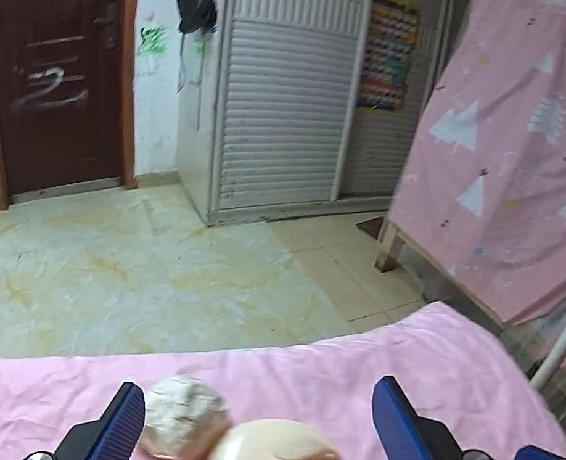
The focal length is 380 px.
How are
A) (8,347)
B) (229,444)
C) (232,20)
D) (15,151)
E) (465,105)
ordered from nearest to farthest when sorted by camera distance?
(229,444), (8,347), (465,105), (232,20), (15,151)

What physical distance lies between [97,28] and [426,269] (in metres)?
2.112

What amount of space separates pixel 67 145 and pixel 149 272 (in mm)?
1076

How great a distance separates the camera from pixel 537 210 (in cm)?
111.5

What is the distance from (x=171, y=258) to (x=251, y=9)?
3.883ft

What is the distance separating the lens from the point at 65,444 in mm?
69

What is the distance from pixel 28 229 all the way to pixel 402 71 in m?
2.272

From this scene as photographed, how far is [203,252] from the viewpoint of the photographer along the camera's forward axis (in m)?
1.728

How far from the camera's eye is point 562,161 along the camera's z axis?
3.407ft

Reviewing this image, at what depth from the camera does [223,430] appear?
204 millimetres

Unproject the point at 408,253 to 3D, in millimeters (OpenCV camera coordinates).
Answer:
(592, 99, 1719)

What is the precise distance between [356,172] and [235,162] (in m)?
0.796

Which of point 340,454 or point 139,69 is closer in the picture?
point 340,454

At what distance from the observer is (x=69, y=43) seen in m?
1.681

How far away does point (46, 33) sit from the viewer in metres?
1.583

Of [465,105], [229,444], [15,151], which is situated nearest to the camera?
[229,444]

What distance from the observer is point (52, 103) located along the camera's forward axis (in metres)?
1.794

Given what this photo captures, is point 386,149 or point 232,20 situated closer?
point 232,20

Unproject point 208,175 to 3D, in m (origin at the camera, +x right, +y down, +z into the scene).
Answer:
(-0.354, -0.270, 1.803)

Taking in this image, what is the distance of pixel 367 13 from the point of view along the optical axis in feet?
5.552

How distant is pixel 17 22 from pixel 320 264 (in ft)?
6.900

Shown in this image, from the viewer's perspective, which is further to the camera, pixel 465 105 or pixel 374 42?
pixel 374 42

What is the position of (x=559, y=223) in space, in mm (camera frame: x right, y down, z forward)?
(949, -65, 1050)
